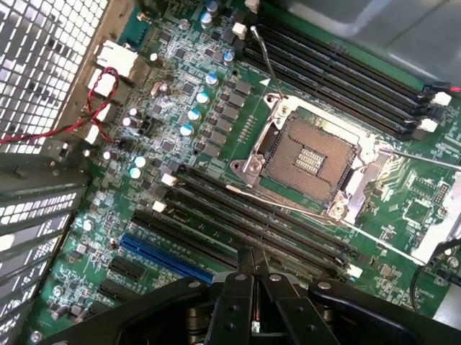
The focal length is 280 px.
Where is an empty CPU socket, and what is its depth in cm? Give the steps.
Location: (310, 154)
Opposite edges: (277, 144), (344, 177)
Apparent size = √((344 - 277)² + (177 - 144)²) = 75 px
True size ≈ 5.6 cm
Depth = focal length · true size / apparent size = 280 · 5.6 / 75 = 20.9 cm
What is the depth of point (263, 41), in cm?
20.0
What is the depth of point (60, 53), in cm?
15.6
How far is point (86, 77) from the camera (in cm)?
18.5
